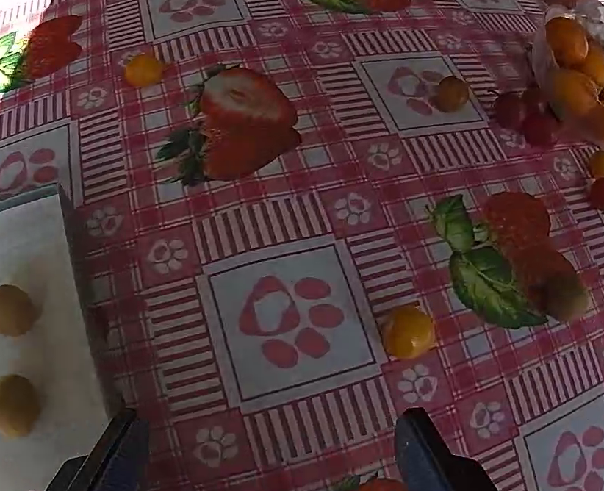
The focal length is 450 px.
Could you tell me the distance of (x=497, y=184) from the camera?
24.9 cm

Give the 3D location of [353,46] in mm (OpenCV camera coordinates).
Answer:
(36, -135, 287)

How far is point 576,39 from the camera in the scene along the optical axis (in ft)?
0.831

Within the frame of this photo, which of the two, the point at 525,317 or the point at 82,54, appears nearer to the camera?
the point at 525,317

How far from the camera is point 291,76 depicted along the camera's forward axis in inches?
10.57

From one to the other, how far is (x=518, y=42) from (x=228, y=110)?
0.246 m

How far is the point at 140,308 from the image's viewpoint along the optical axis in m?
0.201

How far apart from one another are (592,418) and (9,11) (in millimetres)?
510

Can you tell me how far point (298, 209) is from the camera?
229mm

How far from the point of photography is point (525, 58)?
0.308m

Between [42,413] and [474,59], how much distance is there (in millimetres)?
345

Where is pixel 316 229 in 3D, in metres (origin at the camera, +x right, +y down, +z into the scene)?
(0.007, -0.008, 0.225)

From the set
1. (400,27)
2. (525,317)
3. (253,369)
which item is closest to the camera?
(253,369)

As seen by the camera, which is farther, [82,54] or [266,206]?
[82,54]

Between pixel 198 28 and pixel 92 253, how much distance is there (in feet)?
0.567

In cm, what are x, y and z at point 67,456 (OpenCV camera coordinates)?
(-10.2, 9.0, 16.3)

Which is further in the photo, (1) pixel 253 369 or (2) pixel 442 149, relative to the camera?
(2) pixel 442 149

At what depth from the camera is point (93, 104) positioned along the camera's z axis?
0.249m

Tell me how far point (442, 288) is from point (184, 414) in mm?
137

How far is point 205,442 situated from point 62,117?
207mm

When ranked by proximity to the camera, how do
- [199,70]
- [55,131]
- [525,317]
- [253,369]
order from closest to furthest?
[253,369] → [525,317] → [55,131] → [199,70]

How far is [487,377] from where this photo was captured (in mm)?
201

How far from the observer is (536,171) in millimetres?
258
